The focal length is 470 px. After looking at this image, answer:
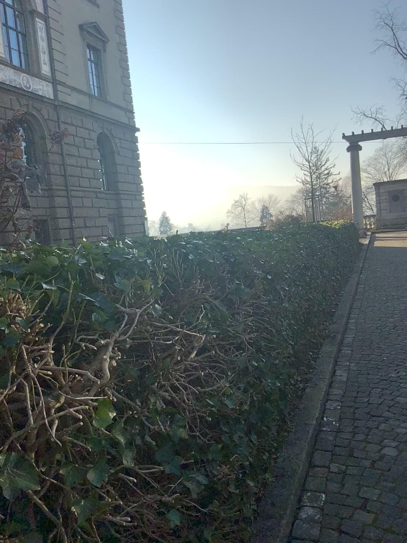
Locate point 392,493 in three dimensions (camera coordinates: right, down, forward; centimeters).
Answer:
(103, 121, 261)

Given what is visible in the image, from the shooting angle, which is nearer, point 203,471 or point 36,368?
point 36,368

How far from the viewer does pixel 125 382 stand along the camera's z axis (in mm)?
1565

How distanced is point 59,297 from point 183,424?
0.76 meters

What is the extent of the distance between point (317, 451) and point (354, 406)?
0.81 meters

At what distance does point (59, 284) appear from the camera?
132 cm

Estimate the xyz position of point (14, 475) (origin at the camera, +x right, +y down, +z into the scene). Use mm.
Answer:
(-410, 443, 1031)

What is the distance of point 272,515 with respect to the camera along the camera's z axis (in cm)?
239

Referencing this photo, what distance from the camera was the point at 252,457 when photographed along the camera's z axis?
2448 mm

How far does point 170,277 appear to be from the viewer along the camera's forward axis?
2.12 metres

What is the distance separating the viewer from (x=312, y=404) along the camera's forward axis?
151 inches

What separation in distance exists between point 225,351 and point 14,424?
1319mm

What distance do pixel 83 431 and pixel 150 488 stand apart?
0.34 m

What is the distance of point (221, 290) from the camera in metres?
2.49

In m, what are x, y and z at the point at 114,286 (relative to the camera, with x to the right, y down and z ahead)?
(-0.30, 0.05, 1.58)

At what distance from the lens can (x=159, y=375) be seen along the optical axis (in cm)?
165

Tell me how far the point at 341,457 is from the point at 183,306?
5.43 feet

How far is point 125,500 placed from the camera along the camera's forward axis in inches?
54.3

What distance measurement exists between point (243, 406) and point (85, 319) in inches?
47.2
